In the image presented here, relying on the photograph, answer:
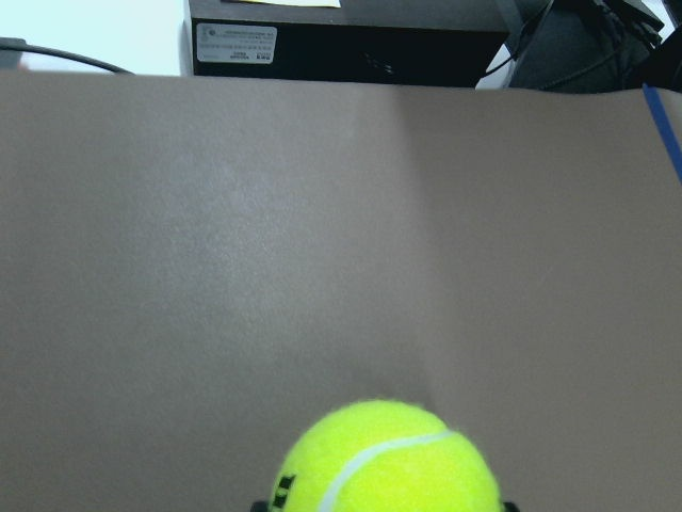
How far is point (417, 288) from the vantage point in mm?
216

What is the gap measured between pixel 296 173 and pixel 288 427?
0.363 ft

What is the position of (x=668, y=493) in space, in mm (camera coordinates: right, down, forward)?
(137, 100, 204)

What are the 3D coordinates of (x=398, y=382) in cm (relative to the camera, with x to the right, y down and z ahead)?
(2.3, 5.1, 19.6)

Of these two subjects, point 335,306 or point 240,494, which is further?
point 335,306

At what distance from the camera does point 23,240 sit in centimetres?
18.4

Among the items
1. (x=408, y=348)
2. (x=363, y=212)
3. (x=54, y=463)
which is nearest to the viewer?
(x=54, y=463)

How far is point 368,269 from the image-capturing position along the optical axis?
0.214 meters

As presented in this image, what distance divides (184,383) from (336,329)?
6.1 centimetres

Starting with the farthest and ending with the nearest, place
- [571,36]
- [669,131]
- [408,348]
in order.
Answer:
[571,36] > [669,131] > [408,348]

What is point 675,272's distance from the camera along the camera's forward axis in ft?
0.843

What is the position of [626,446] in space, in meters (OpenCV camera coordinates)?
(0.121, 0.082, 0.209)

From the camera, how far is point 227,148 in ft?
0.730

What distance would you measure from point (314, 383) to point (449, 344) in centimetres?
6.0

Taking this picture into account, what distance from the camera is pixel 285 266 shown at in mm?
205

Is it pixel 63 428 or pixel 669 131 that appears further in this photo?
pixel 669 131

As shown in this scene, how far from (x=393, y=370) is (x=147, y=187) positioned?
0.415 ft

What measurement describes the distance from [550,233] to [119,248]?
0.200 meters

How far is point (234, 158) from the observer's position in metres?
0.221

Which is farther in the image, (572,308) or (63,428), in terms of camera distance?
(572,308)

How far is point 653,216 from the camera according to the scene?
0.271 m

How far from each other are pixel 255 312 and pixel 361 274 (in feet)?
0.159

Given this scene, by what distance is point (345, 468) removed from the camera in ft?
0.422
